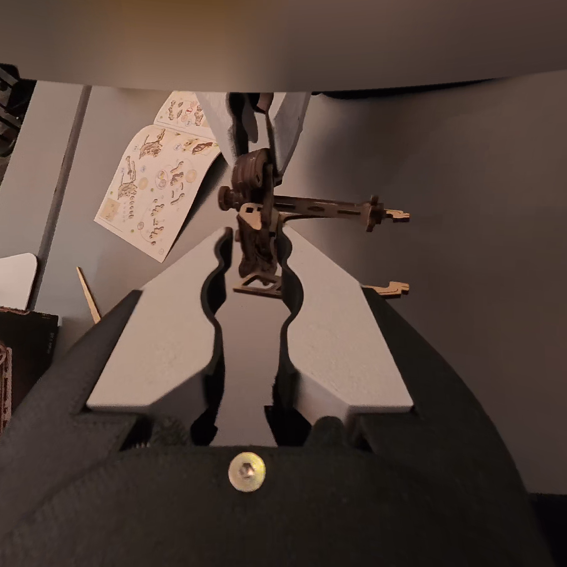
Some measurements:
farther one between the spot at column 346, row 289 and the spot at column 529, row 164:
The spot at column 529, row 164
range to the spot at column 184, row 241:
0.316 m
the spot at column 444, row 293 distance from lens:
0.230 m
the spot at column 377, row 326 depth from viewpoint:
0.086 m
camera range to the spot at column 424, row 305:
0.232 m
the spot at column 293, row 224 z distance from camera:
0.281 m
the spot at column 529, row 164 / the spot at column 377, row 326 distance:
0.231 m
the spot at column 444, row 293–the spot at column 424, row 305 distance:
0.016 m
